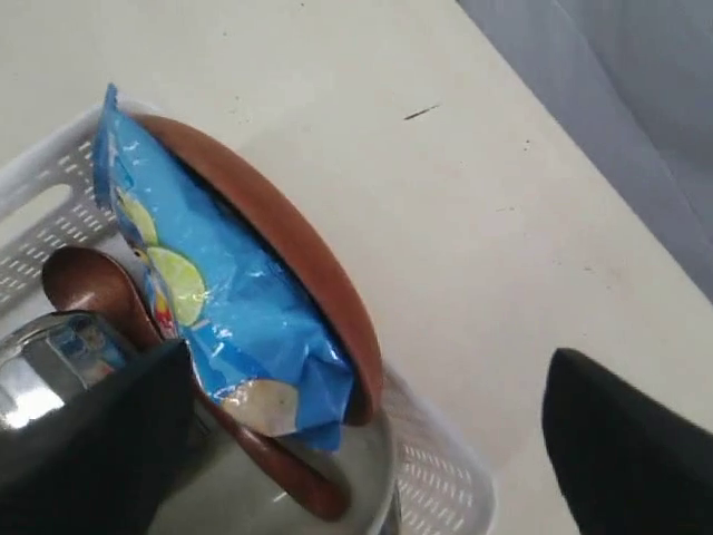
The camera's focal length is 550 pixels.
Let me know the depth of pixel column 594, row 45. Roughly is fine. 27 inches or so.
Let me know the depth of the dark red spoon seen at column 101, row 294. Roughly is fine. 9 inches or so.
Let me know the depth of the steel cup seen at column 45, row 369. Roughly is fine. 8 inches or so.
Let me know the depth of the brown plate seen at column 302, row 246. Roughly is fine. 6 inches or so.
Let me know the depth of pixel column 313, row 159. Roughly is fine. 13 inches or so.
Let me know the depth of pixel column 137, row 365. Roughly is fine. 4 inches or so.
